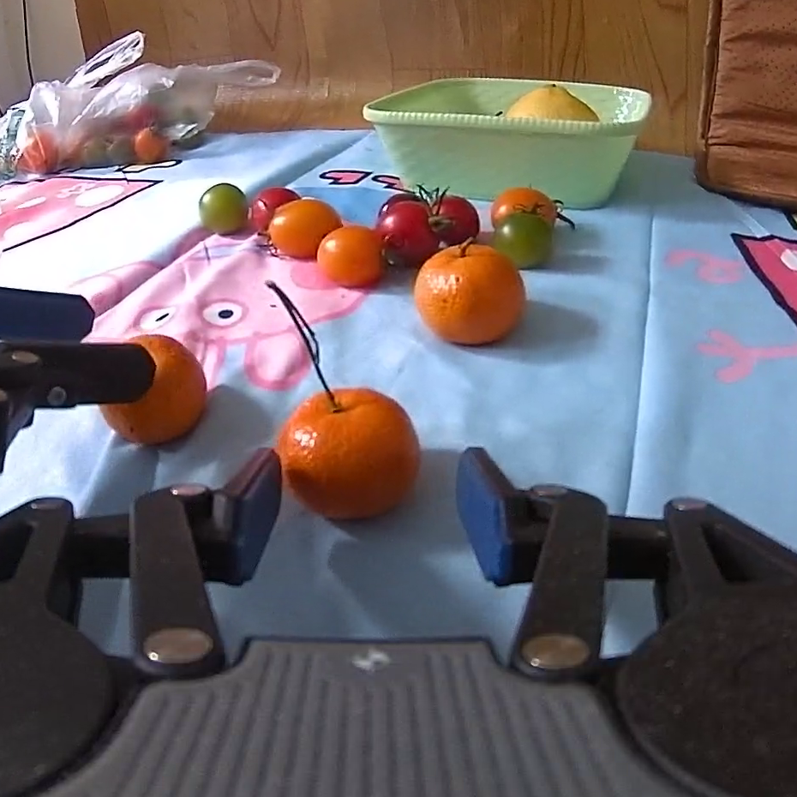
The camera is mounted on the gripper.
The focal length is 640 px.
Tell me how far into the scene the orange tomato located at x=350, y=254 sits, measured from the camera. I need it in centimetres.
Approx. 27.8 cm

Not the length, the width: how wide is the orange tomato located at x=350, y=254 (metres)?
Approx. 0.030 m

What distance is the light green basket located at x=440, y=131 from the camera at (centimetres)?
Approx. 35.2 cm

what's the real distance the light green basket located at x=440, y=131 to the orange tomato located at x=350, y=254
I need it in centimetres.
Approx. 11.8 cm

